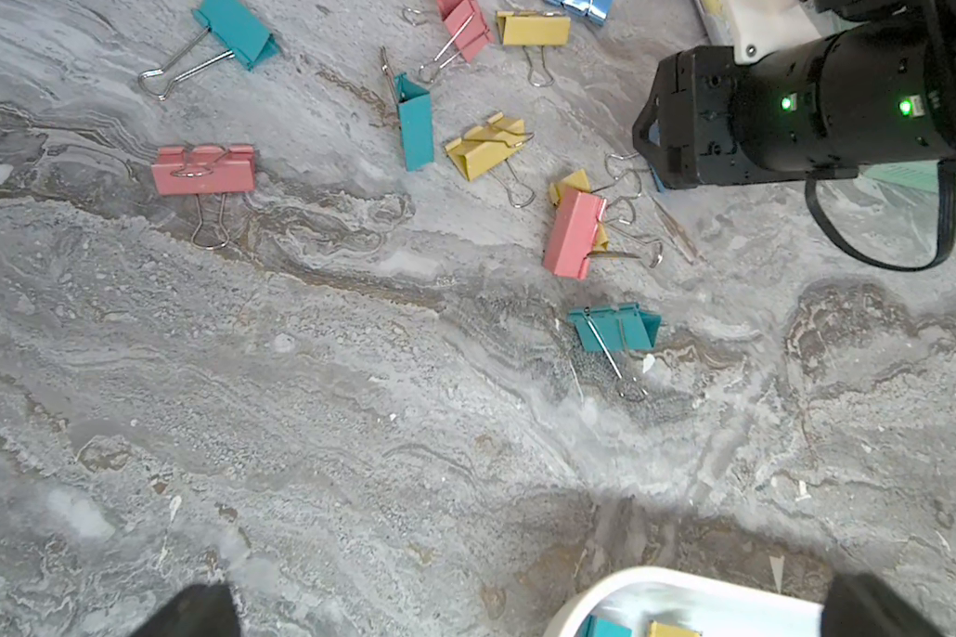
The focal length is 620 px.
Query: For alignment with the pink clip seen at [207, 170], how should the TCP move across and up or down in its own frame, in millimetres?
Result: left 177 mm, then down 32 mm
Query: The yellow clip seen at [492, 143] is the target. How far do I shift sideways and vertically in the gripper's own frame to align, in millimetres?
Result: left 24 mm, then down 38 mm
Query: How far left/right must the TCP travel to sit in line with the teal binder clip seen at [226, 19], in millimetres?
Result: left 192 mm
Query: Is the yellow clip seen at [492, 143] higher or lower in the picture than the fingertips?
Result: higher
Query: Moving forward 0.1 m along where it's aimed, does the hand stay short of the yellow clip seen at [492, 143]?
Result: yes
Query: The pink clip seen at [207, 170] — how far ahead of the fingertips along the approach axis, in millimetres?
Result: 262 mm
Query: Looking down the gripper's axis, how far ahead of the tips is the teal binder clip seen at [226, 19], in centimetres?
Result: 35.3 cm
